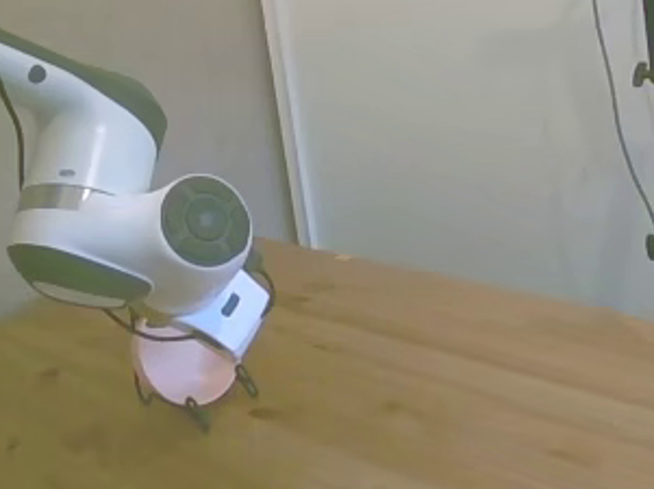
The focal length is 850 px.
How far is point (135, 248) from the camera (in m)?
0.614
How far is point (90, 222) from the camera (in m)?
0.616
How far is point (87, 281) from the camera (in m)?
0.621
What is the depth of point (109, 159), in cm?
64.7
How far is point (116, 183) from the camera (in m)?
0.644
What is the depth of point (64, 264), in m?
0.613
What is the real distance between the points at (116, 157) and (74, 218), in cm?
5.8
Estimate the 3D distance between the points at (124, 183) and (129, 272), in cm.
6.8
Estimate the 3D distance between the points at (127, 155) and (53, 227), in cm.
7.9
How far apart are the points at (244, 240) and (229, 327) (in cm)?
14.5
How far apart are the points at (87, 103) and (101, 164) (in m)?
0.049
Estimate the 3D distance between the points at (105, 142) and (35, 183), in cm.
5.9
